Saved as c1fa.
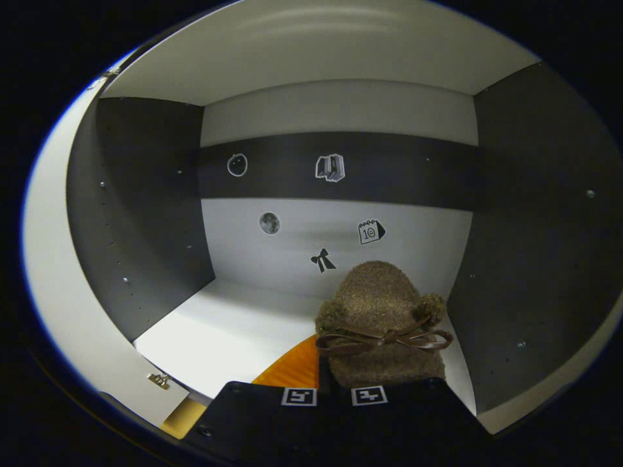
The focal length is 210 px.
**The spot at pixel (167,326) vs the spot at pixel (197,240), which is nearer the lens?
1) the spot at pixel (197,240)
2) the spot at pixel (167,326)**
2)

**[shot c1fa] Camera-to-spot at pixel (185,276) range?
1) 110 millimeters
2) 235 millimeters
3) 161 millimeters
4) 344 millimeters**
4)

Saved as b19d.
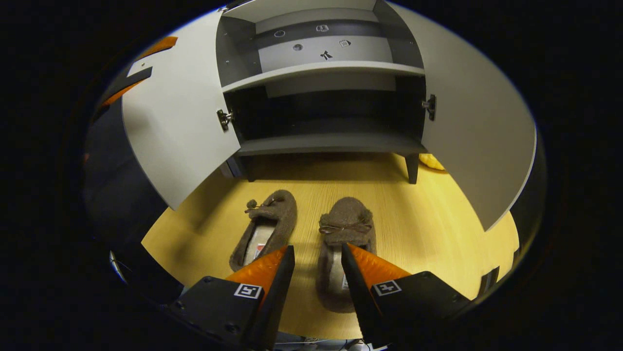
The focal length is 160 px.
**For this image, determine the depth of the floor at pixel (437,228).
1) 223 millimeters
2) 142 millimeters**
1)

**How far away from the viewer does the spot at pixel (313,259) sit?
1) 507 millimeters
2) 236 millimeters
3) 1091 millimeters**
2)

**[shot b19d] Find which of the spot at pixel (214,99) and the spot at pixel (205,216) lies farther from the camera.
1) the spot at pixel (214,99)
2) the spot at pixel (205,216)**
2)

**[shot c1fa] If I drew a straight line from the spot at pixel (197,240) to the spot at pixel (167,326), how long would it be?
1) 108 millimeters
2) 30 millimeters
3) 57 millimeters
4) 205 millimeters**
4)

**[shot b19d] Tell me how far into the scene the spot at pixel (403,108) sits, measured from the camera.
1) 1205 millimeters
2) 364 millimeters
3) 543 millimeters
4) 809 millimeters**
2)

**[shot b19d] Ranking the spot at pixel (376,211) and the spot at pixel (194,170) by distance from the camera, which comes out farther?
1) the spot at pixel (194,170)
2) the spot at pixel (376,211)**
2)

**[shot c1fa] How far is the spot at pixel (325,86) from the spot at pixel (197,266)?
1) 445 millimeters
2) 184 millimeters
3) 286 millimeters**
1)

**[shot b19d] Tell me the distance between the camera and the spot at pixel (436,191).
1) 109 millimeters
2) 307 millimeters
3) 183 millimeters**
2)

